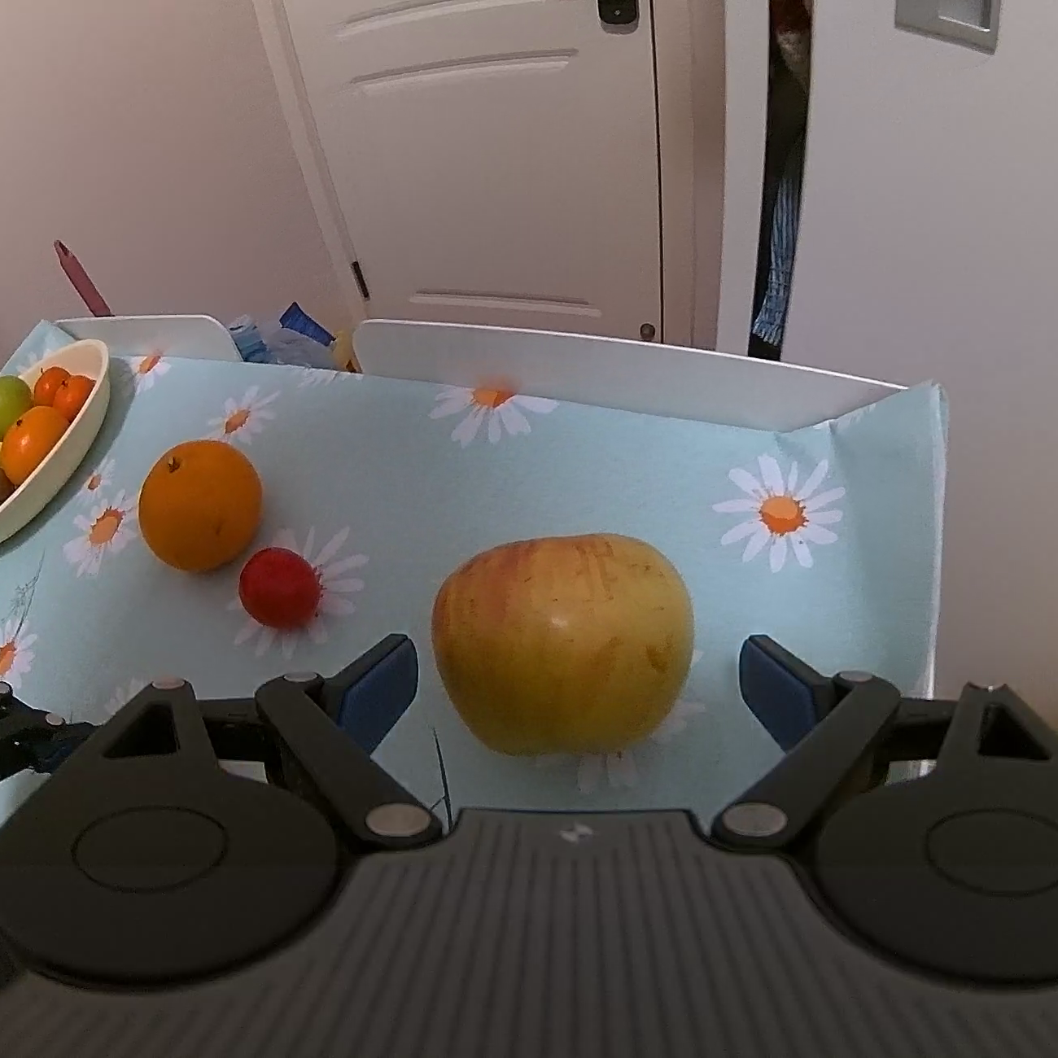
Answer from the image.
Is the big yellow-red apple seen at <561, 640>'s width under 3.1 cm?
Nope
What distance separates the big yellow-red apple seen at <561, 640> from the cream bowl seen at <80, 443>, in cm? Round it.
Approximately 35 cm
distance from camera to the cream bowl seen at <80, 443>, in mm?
Approximately 286 mm
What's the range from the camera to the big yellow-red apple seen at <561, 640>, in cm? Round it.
Approximately 14 cm
